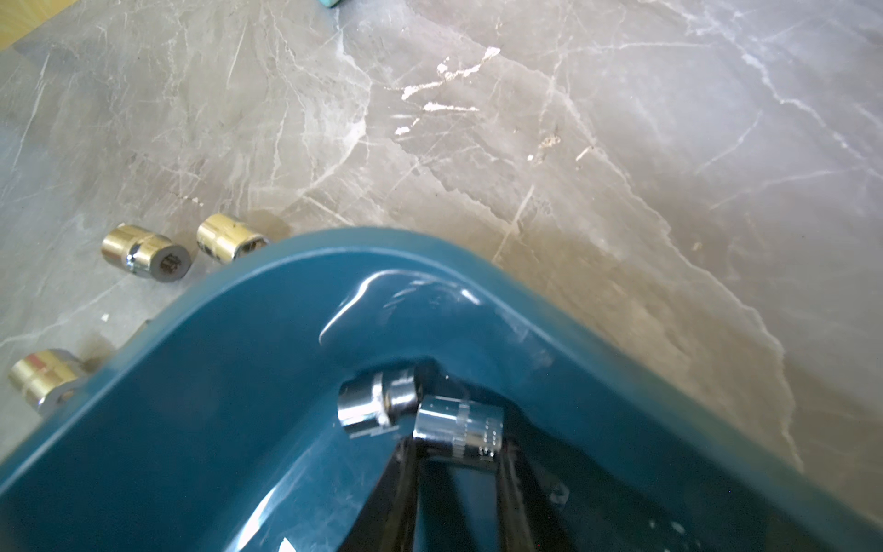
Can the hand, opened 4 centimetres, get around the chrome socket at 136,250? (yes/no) yes
